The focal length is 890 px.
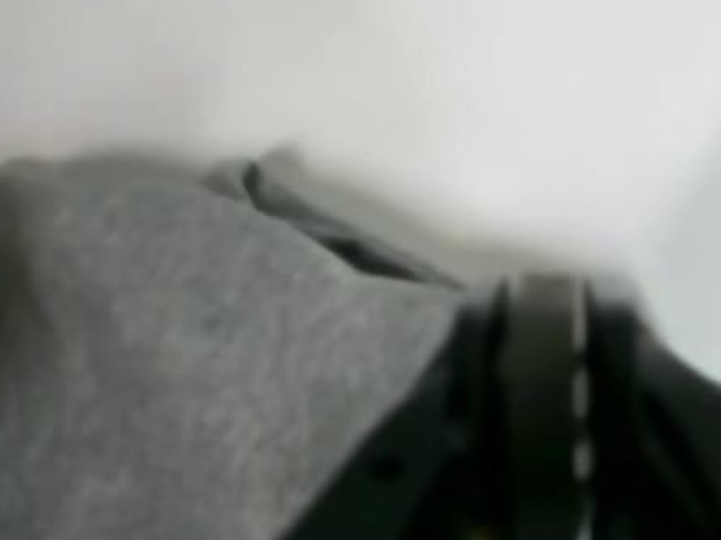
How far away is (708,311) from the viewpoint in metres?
0.217

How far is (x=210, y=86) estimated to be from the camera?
0.283 m

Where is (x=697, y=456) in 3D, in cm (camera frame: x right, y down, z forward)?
(3.1, 1.7, 7.7)

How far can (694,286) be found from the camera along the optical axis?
0.724ft

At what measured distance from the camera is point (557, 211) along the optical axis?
23.9 cm

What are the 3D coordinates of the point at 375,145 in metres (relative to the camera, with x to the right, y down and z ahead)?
(0.006, -0.034, 0.261)

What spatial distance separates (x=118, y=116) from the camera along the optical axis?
0.288m

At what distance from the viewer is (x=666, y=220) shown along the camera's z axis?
229 mm

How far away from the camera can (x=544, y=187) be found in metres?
0.242

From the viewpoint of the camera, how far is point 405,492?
3.19 inches

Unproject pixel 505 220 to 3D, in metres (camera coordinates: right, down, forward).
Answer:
(0.040, -0.014, 0.242)

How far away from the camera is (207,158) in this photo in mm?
275
